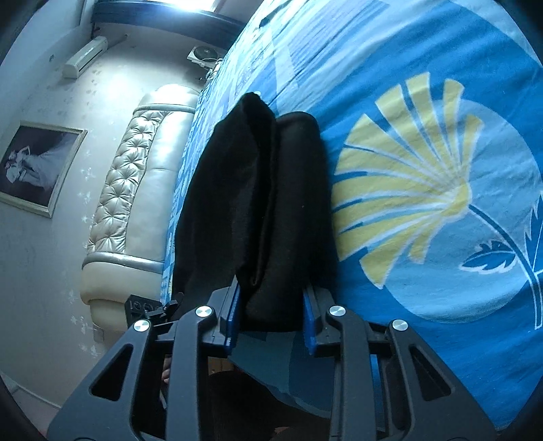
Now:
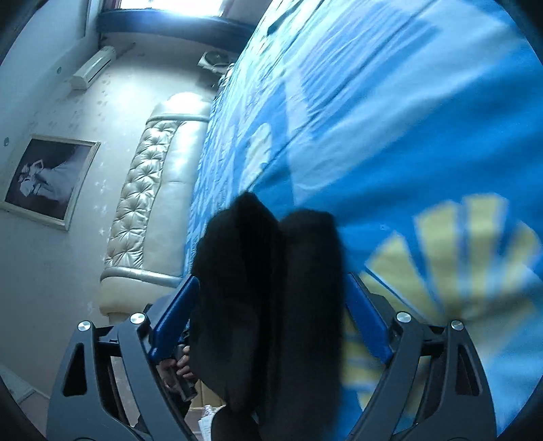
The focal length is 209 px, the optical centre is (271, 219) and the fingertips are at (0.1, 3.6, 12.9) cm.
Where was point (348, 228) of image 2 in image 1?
[326, 130]
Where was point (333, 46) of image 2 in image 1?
[317, 26]
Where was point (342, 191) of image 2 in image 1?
[321, 108]
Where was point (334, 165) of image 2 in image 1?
[314, 95]
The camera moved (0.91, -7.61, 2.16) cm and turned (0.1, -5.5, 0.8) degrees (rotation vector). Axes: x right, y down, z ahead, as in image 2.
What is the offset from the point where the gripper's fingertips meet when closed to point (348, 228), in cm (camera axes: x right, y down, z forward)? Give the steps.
Same point in image 1: (326, 130)
Lens distortion: too large to triangulate
Depth ≈ 11.9 cm
Right of the camera ≈ 4.6 cm
Down from the camera ≈ 0.5 cm
From the fingertips = (right, down, depth) − fingertips = (4.6, 0.5, 11.9) − (0.1, 3.6, 12.9) = (4.5, -3.1, -1.0) cm
Would closing now pinch that exact spot? no
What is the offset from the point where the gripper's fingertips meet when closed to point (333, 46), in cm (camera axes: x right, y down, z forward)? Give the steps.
Same point in image 1: (317, 26)
Lens distortion: too large to triangulate
Depth ≈ 15.3 cm
Right of the camera ≈ 6.4 cm
Down from the camera ≈ -17.8 cm
From the fingertips = (right, down, depth) − fingertips = (6.4, -17.8, 15.3) − (0.1, 3.6, 12.9) = (6.3, -21.4, 2.4) cm
Would closing now pinch that exact spot? no
